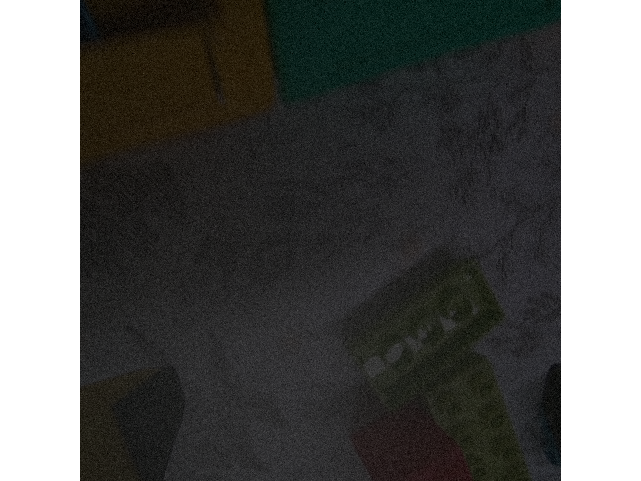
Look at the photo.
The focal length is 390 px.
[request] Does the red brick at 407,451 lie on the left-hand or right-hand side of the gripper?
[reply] right
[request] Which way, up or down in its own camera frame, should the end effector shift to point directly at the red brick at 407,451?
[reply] down
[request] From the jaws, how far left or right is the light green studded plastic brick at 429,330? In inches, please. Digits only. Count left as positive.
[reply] -1.1
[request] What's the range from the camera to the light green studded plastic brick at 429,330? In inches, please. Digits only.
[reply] 6.4
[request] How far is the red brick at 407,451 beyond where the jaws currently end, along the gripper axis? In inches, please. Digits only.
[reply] 1.0
